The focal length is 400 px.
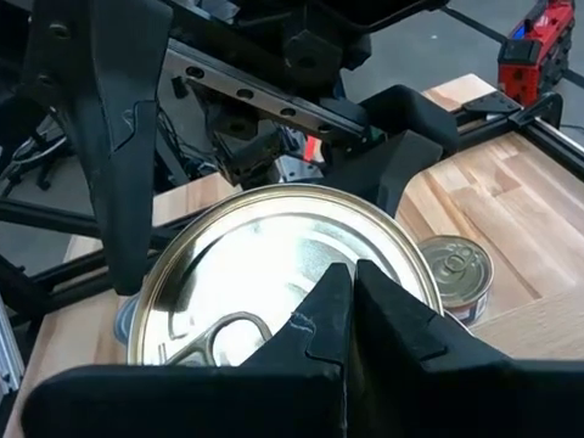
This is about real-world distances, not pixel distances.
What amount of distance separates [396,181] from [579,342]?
0.458ft

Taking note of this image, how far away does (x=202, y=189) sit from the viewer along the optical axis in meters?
0.69

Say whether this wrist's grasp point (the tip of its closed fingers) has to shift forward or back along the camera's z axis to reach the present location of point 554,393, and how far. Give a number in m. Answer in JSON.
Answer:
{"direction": "back", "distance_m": 0.075}

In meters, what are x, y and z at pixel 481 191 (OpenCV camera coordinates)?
(0.242, -0.035, 0.488)

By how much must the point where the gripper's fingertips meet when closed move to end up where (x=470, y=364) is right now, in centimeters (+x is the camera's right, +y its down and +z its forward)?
(0.8, 0.4, -5.2)

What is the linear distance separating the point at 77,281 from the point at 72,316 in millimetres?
61

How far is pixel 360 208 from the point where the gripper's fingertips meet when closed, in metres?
0.03

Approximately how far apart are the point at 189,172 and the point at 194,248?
5.444 ft

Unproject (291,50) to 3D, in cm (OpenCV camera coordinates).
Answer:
(0.0, -5.9, 13.9)

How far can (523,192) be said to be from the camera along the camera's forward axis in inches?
18.34

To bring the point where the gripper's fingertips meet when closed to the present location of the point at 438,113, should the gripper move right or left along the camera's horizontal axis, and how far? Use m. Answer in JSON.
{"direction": "right", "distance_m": 0.051}

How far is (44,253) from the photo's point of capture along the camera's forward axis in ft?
7.59

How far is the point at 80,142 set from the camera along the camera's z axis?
12.3 centimetres

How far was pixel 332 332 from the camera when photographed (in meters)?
0.07

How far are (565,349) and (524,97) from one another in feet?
6.09

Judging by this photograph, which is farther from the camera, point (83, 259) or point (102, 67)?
point (83, 259)

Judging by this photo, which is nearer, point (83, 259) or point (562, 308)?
point (562, 308)

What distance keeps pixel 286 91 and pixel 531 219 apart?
39.5cm

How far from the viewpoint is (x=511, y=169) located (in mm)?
498

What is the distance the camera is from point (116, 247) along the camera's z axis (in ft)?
0.37

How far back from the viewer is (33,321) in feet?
1.92

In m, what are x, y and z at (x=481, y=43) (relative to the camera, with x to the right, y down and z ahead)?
(1.232, -1.144, 2.467)

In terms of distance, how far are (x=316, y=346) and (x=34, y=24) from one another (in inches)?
4.40

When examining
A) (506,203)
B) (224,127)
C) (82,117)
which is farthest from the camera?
(506,203)

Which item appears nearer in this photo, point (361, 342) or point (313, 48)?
point (361, 342)

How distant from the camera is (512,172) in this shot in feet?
1.62

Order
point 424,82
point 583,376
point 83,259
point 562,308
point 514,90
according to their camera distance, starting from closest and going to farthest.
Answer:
point 583,376
point 562,308
point 83,259
point 514,90
point 424,82
